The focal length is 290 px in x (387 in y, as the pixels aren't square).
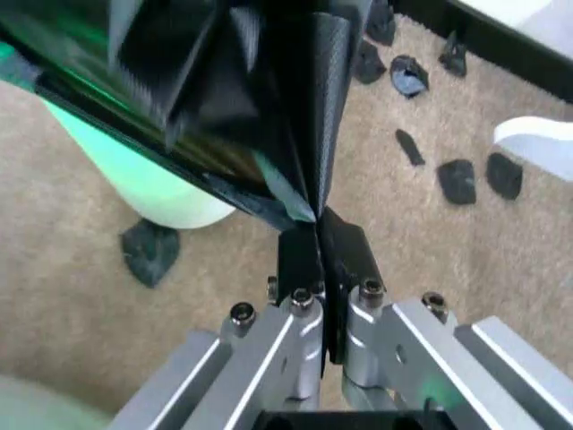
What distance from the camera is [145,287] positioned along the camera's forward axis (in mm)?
329

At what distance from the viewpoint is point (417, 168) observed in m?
0.441

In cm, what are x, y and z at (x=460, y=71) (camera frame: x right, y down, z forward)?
(31.3, -19.5, 50.8)

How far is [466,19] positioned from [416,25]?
79 millimetres

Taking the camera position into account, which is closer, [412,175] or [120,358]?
[120,358]

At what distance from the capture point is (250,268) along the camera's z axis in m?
0.353

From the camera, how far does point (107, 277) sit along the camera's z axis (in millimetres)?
326

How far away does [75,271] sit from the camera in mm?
322

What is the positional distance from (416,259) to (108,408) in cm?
39.2

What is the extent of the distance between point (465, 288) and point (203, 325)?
352 millimetres

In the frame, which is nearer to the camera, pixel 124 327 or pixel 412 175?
pixel 124 327

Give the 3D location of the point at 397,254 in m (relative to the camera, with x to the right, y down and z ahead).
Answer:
(0.156, 0.038, 0.398)

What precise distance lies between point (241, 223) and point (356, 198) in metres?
0.165

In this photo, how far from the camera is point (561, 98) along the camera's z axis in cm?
53.4

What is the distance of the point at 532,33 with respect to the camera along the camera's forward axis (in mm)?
482

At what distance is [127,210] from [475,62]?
60.5 centimetres

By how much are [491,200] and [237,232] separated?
39.3 cm

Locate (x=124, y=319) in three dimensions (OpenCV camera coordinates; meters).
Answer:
(-0.175, 0.084, 0.316)

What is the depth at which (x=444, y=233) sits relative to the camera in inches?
16.49

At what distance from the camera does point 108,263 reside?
0.330 meters
